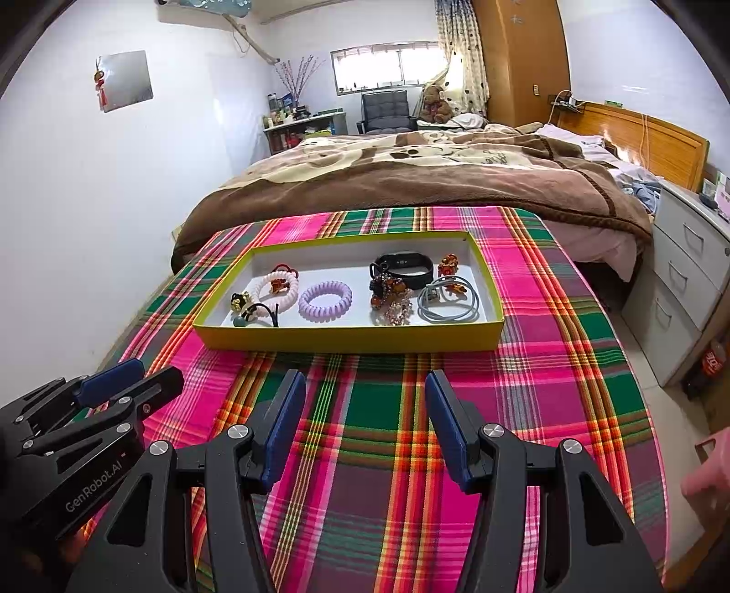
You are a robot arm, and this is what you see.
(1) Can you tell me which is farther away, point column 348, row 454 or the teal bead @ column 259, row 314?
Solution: The teal bead @ column 259, row 314.
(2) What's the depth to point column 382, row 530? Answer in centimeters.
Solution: 12.3 cm.
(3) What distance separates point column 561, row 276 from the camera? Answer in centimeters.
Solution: 26.4 cm.
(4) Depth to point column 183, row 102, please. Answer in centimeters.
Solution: 121.9 cm.
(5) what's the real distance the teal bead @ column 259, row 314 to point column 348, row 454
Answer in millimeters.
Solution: 178 mm.
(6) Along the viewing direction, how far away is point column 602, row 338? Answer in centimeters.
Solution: 18.9 cm.
